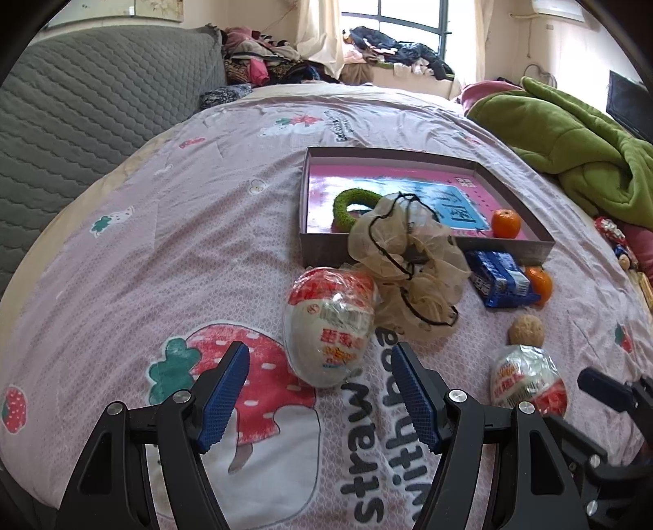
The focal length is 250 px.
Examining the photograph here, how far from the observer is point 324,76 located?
1.67 meters

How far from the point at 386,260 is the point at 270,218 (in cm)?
15.0

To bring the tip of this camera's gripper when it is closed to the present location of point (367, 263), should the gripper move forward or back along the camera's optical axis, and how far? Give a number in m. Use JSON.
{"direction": "forward", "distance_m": 0.037}

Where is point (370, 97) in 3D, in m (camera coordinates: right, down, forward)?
(0.217, -0.824, 0.905)

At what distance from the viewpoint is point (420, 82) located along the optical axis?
1985mm

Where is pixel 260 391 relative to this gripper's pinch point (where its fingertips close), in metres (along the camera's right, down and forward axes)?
(-0.038, 0.033, 0.010)

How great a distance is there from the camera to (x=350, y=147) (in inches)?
13.71

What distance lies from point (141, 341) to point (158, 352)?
22 mm

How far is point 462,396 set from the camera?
0.232ft

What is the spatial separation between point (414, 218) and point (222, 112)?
812mm

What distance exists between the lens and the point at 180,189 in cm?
31.3

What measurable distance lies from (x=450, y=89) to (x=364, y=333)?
3.24 meters

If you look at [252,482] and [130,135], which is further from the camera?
[130,135]

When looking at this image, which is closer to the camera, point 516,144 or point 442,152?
point 442,152

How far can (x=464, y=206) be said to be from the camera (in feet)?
0.96

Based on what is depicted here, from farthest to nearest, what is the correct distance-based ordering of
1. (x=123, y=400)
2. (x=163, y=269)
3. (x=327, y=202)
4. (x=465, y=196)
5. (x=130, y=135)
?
(x=130, y=135)
(x=465, y=196)
(x=327, y=202)
(x=163, y=269)
(x=123, y=400)

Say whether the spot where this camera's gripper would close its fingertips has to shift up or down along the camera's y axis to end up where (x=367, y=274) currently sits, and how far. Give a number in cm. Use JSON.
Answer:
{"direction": "up", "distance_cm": 3.9}

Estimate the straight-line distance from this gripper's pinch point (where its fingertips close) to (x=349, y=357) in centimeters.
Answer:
1.6

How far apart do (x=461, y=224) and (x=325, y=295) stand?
0.22 meters

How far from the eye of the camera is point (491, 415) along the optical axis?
0.06m

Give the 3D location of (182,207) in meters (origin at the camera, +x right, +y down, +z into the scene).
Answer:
(-0.180, -0.093, 0.279)

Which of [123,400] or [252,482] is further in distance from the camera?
[123,400]

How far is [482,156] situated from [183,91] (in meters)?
1.19

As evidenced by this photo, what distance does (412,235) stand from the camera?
17.6 cm

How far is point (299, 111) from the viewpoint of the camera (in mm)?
589

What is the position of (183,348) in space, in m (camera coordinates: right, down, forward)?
(-0.099, 0.049, 0.155)

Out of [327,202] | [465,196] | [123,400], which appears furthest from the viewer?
[465,196]
